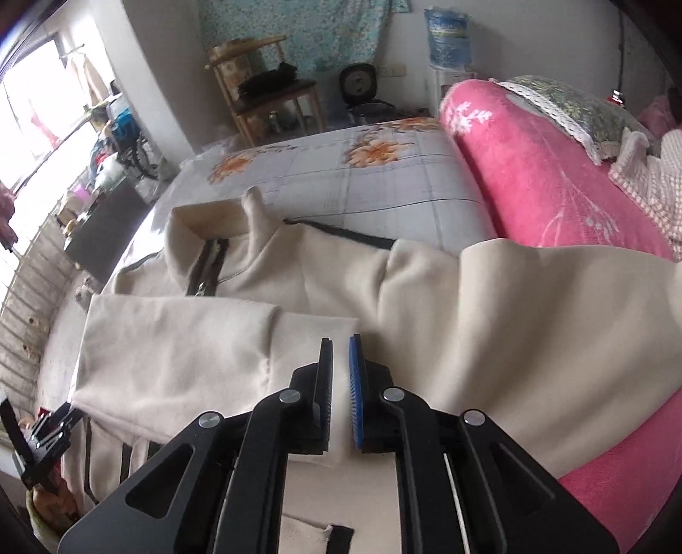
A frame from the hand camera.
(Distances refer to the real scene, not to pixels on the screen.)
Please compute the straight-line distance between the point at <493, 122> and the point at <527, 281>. about 31.9 cm
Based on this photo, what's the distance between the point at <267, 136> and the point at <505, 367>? about 183.7 cm
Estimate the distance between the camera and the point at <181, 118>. about 116.1 cm
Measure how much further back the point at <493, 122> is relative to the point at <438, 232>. about 6.3 cm
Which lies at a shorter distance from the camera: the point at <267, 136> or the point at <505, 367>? the point at <505, 367>
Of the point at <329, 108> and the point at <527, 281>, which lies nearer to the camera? the point at <527, 281>
